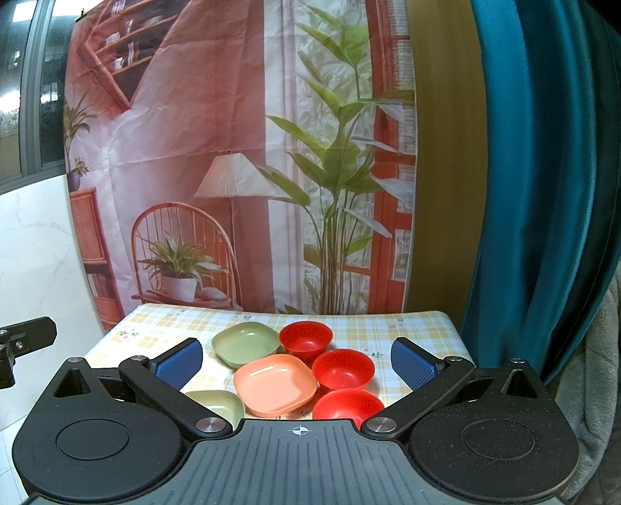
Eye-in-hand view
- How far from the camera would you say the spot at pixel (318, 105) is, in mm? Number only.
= 636
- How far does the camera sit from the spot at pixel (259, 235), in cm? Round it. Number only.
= 80
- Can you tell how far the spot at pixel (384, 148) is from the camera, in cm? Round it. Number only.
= 65
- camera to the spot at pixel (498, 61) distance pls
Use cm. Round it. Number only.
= 31
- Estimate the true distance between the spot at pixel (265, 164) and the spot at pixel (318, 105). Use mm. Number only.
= 206
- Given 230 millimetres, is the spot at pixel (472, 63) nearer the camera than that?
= No.
